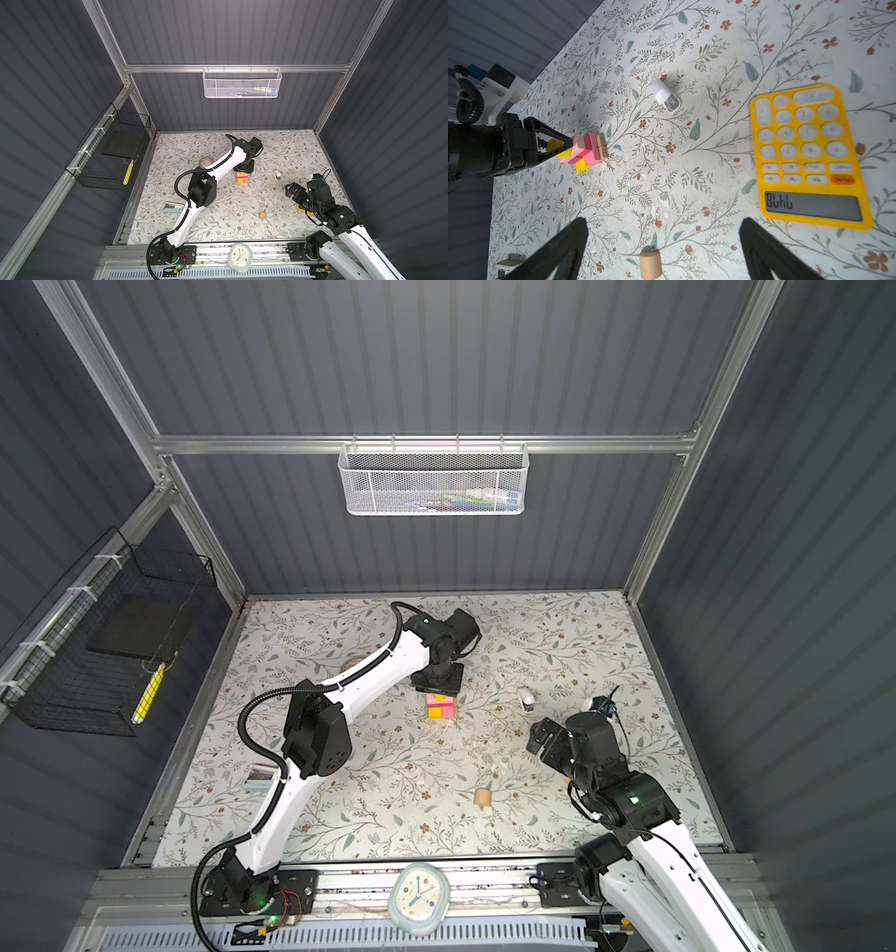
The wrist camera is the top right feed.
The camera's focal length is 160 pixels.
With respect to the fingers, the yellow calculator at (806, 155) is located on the right.
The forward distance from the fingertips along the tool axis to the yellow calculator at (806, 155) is 7.9 centimeters.
